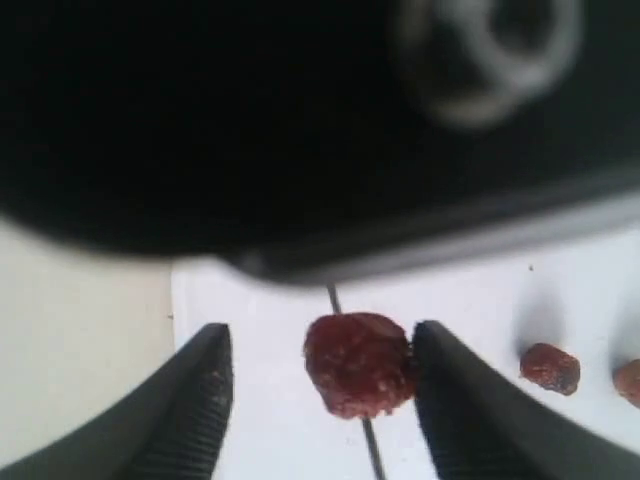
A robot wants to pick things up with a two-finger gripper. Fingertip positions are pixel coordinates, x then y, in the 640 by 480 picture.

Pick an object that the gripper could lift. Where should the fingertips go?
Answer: [[526, 404], [559, 326]]

